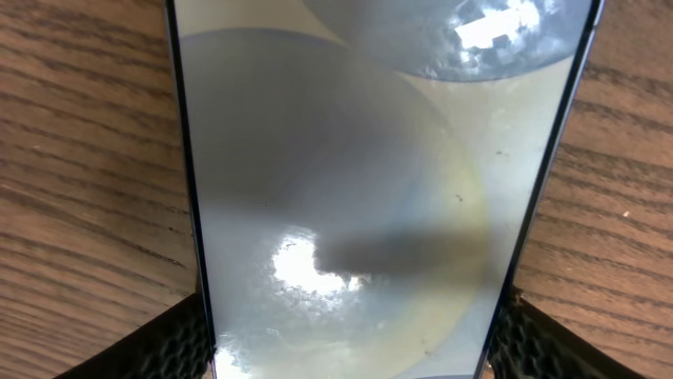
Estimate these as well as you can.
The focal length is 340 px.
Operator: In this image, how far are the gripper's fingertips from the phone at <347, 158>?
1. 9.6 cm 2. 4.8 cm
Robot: 2. 4.8 cm
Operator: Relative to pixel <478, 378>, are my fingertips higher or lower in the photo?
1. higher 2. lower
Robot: 1. higher
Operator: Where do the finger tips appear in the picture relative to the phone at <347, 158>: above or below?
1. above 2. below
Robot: 2. below
